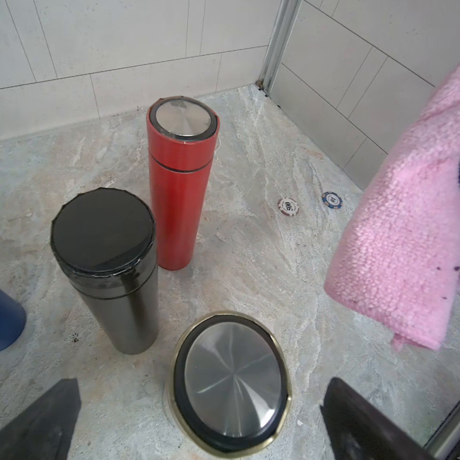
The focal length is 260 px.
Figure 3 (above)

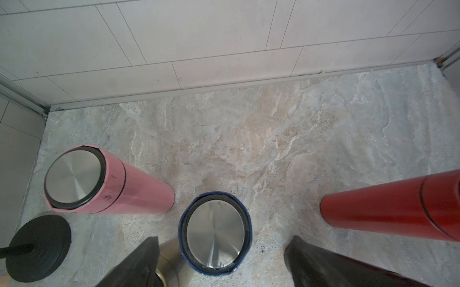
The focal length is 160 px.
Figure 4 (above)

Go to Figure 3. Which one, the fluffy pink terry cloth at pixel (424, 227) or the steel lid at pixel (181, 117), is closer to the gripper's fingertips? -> The fluffy pink terry cloth
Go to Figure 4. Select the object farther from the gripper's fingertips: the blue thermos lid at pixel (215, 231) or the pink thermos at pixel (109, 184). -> The pink thermos
